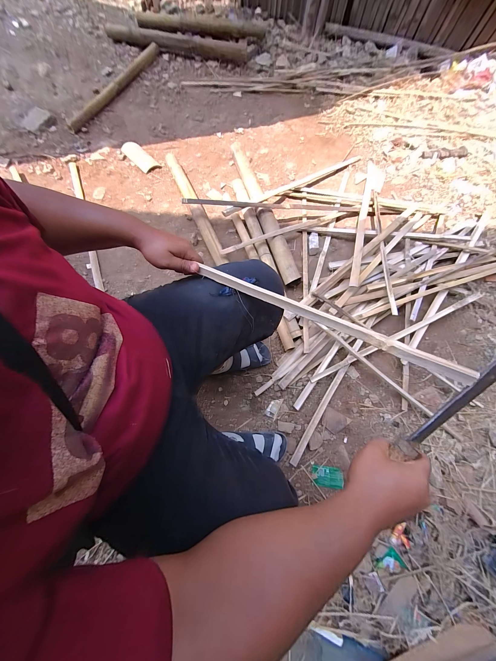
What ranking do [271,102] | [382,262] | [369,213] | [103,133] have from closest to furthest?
[382,262] < [369,213] < [103,133] < [271,102]

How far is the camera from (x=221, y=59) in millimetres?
1532

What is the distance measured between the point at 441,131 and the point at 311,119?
76.7 cm

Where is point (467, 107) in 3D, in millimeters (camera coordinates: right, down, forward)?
(1380, -1401, 1434)

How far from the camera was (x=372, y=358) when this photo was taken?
887mm

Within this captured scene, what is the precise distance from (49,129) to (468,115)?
241.9cm

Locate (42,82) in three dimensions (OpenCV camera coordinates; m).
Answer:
(-1.205, -1.454, 1.334)

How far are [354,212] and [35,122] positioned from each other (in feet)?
5.548

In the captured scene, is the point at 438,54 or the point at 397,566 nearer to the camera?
the point at 397,566

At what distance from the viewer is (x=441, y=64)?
157.8 centimetres

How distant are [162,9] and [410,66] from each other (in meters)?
1.788

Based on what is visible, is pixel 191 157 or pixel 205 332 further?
pixel 191 157

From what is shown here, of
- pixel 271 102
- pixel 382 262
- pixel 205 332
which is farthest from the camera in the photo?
pixel 271 102

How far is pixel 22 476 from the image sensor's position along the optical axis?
169 millimetres

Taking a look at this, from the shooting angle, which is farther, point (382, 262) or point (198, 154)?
point (198, 154)

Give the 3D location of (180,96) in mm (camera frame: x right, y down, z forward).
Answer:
(-393, -1359, 1320)

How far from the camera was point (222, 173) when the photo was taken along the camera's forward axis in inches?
43.96

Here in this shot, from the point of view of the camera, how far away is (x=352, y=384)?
33.41 inches

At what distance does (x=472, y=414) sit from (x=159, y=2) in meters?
3.115

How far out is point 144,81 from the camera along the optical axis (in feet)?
4.445

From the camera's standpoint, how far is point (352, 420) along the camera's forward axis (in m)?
0.797

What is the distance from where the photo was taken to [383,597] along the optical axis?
0.610 meters

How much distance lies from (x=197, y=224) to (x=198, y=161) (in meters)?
0.422
